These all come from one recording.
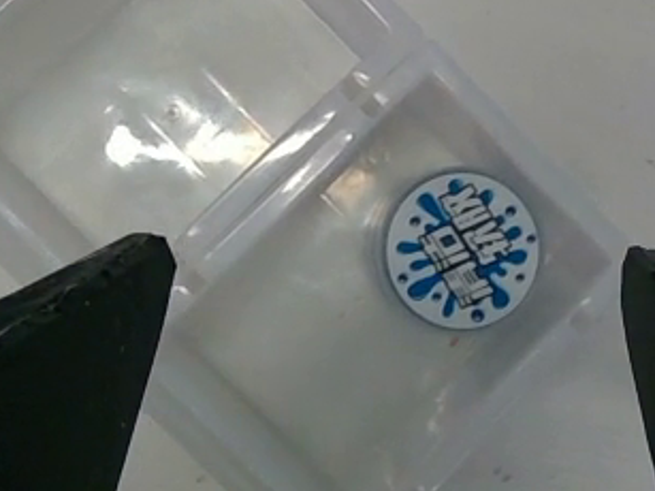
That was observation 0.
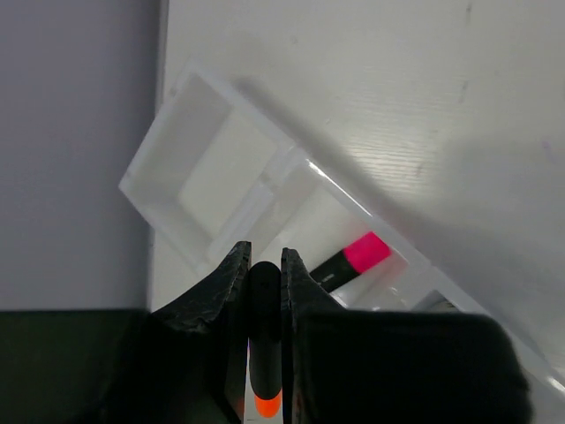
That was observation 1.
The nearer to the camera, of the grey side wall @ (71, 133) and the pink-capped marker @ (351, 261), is the pink-capped marker.
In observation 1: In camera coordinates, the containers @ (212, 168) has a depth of 36.9cm.
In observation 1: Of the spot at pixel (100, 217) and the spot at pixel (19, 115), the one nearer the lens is the spot at pixel (19, 115).
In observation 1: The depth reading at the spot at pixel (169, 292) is 41.8cm.
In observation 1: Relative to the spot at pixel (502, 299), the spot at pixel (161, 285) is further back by 15.1cm.
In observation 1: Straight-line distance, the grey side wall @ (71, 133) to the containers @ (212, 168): 14.7cm.
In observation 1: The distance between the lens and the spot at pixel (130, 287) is 45.3cm.
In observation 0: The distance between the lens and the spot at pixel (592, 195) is 38.2cm.
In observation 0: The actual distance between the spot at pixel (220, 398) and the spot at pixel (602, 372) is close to 17.2cm.
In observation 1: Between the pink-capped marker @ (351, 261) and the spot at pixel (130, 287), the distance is 30.6cm.
